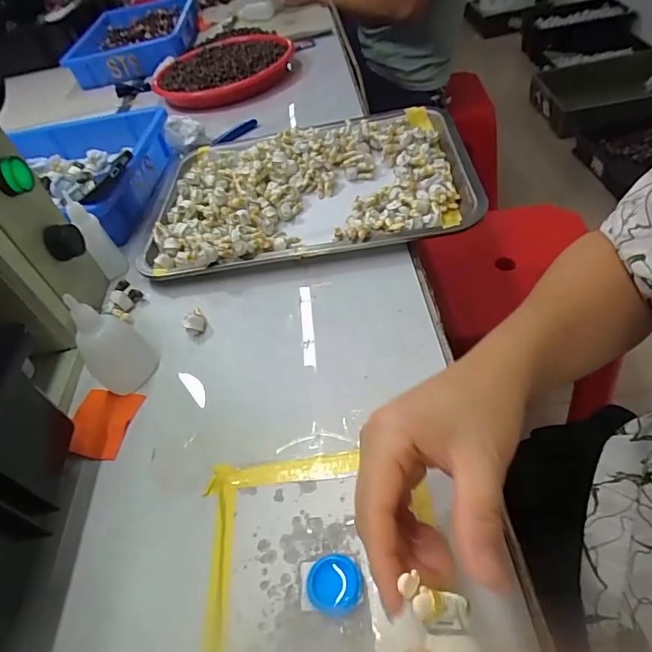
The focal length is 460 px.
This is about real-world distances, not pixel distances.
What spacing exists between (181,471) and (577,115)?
217.5 centimetres

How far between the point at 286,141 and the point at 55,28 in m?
0.942

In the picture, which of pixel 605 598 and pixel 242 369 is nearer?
pixel 605 598

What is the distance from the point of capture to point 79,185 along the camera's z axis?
0.621 metres

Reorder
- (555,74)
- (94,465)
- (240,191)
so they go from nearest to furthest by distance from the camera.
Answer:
1. (94,465)
2. (240,191)
3. (555,74)

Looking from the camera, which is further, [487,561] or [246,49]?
[246,49]

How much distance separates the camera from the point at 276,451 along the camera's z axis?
12.33 inches

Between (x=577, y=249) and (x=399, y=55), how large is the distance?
0.997 m

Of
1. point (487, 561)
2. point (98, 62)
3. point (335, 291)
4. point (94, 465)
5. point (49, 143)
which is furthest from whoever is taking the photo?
point (98, 62)

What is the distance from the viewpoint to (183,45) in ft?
3.304

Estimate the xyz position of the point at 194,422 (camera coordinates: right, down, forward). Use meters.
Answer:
(-0.100, 0.073, 0.345)

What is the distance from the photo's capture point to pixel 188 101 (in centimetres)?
76.3

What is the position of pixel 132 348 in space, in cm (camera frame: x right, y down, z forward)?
(-15.5, 1.8, 36.5)

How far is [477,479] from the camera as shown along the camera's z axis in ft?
0.614

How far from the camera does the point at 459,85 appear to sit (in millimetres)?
1266

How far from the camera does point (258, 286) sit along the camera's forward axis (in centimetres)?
43.8

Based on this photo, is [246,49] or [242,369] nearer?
[242,369]

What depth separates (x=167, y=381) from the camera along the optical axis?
0.384 m

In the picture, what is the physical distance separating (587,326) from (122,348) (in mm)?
334

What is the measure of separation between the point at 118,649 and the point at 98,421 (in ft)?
0.533

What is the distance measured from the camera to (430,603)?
0.530 feet

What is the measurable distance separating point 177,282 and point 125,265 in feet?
0.307

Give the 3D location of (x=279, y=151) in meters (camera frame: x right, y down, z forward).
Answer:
(-0.056, -0.208, 0.544)
